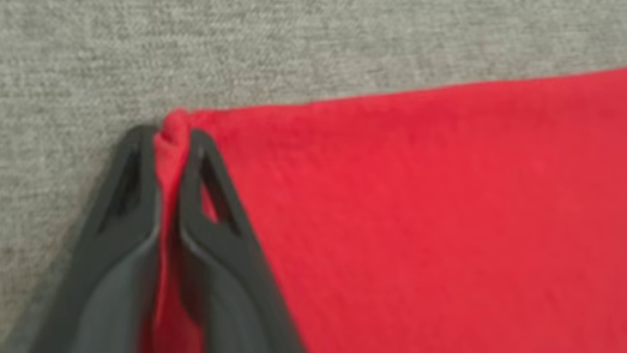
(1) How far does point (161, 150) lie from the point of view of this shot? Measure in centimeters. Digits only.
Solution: 8.7
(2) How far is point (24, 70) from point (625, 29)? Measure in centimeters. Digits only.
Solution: 15.0
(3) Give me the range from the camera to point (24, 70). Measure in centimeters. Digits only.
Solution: 8.0
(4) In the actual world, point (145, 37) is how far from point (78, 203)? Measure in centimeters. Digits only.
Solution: 3.1
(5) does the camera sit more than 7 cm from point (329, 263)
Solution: yes
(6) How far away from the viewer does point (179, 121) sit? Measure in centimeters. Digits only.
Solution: 9.2
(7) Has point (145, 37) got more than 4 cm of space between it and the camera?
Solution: yes
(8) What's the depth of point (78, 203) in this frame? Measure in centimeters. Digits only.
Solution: 8.1
